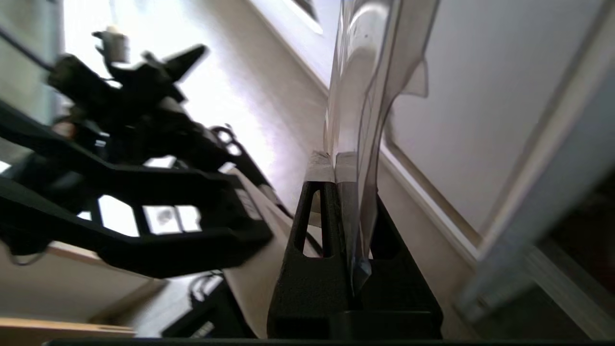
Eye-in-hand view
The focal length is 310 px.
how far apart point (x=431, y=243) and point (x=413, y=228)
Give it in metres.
Estimated: 0.097 metres.
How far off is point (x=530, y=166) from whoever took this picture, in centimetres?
Around 65.5 centimetres.
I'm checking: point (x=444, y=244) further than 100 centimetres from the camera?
yes
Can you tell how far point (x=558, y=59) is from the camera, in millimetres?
That's 460 millimetres.
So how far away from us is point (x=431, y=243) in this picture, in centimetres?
Looks like 133.1 centimetres.
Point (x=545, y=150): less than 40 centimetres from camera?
no
